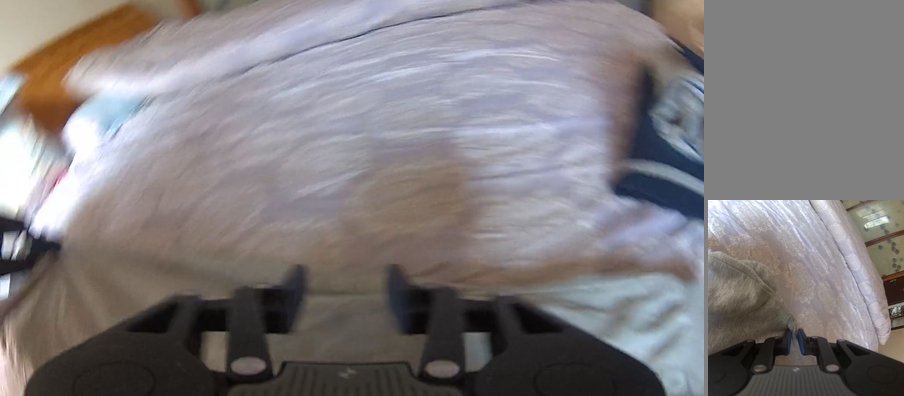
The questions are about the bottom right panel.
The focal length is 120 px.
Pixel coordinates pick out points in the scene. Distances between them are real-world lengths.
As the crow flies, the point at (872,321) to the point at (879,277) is 65.2 cm.
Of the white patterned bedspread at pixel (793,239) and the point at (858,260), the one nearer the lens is the white patterned bedspread at pixel (793,239).
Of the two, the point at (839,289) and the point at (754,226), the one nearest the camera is the point at (754,226).
